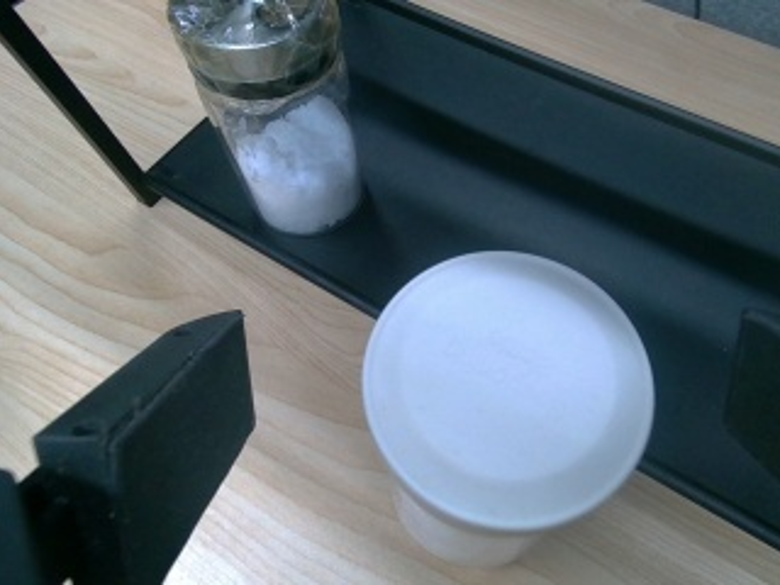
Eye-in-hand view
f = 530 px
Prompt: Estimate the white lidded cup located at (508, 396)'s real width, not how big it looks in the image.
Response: approximately 6cm

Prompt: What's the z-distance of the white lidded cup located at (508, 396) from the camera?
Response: approximately 11cm

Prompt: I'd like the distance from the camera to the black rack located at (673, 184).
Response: approximately 32cm

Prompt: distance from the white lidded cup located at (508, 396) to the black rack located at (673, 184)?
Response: approximately 26cm

